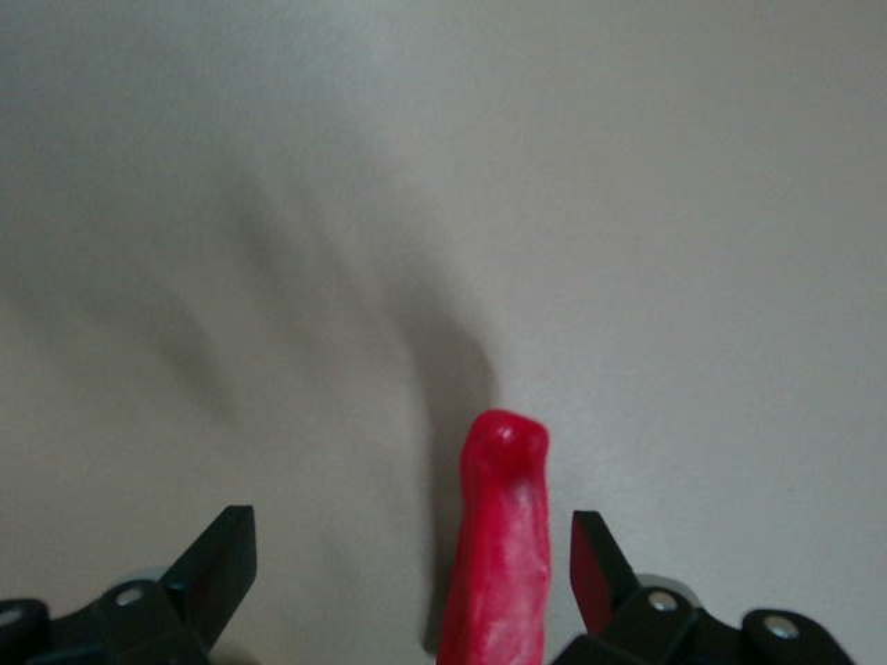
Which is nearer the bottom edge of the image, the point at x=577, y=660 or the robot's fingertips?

The point at x=577, y=660

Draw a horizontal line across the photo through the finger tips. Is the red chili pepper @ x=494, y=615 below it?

Yep

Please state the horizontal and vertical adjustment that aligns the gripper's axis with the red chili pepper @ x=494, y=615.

Right 0.026 m, down 0.034 m

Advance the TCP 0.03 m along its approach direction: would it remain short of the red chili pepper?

Nope

